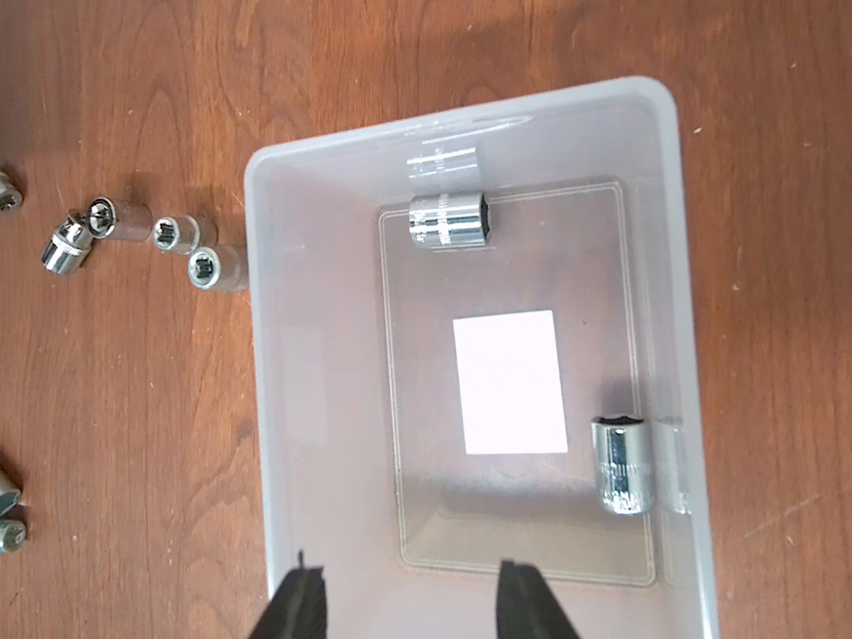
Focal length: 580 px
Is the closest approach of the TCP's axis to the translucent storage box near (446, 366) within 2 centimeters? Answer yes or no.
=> no
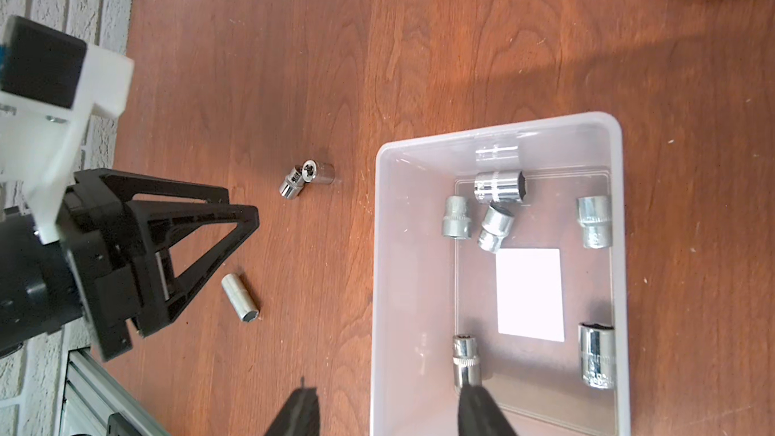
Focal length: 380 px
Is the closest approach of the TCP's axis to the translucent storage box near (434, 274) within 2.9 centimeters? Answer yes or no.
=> no
